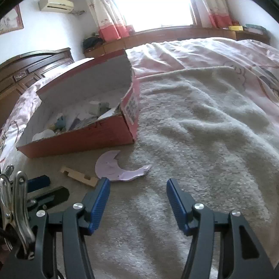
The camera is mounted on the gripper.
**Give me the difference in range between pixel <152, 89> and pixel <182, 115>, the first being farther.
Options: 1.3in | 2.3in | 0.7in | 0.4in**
2.3in

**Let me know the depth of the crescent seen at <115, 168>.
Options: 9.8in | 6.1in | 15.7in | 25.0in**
6.1in

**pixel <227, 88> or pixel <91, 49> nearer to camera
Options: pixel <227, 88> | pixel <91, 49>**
pixel <227, 88>

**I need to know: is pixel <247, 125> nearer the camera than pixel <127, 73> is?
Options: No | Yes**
Yes

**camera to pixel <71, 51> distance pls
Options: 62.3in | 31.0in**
62.3in

